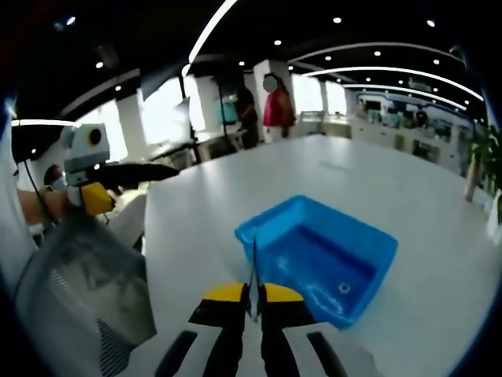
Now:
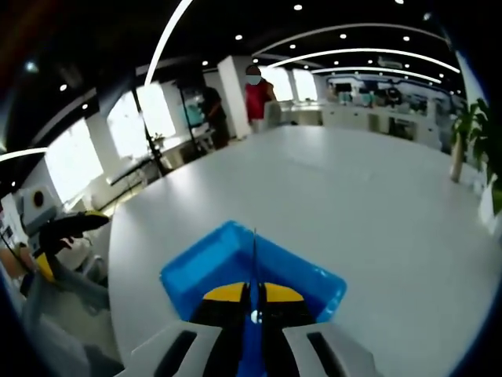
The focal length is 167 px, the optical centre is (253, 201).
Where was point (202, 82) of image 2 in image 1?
[242, 82]
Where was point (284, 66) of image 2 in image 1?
[317, 77]
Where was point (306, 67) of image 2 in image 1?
[338, 81]
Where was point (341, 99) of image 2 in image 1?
[370, 117]
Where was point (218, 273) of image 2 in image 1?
[277, 240]
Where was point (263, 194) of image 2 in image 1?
[308, 186]
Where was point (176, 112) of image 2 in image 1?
[210, 108]
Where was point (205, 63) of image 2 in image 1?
[241, 63]
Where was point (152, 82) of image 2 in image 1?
[188, 74]
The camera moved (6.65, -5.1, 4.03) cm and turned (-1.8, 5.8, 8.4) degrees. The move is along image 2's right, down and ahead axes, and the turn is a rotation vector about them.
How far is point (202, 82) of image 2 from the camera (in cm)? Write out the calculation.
Same point in image 1: (242, 82)
Lens distortion: too large to triangulate
Estimated depth ≈ 135.0 cm
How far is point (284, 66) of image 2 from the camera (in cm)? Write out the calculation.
Same point in image 1: (317, 77)
Lens distortion: too large to triangulate
Estimated depth ≈ 406.8 cm
